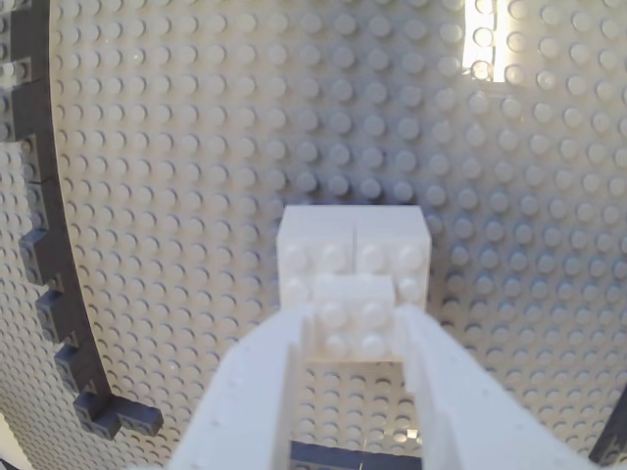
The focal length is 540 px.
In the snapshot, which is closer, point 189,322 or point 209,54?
point 209,54

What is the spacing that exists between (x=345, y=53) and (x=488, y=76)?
34mm

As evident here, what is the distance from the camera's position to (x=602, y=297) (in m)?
0.136

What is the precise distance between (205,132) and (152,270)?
50 millimetres

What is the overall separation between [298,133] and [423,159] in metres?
0.032

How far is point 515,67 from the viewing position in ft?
0.382

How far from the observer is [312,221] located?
12.4 centimetres

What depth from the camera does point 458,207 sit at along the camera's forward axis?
13.4cm

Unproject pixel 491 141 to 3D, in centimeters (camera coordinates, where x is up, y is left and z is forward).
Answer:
(1.8, -3.6, 12.5)

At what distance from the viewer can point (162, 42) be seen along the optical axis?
0.130 m

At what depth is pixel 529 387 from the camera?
0.502ft

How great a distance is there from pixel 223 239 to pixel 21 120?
75mm

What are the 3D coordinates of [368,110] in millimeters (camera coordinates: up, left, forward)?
(25, -6, 128)

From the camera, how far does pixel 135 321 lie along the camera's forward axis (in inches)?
6.79

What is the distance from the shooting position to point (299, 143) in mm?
135

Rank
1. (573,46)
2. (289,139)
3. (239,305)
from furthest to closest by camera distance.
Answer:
(239,305) → (289,139) → (573,46)

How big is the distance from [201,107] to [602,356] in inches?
5.52

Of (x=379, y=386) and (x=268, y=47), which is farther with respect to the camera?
(x=379, y=386)

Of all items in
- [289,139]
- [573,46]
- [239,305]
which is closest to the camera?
[573,46]

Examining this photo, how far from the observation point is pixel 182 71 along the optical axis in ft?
0.435

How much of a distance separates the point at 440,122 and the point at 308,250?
0.143 ft

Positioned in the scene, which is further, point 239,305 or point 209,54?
point 239,305

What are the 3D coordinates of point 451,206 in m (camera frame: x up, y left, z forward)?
(0.002, -0.027, 0.134)
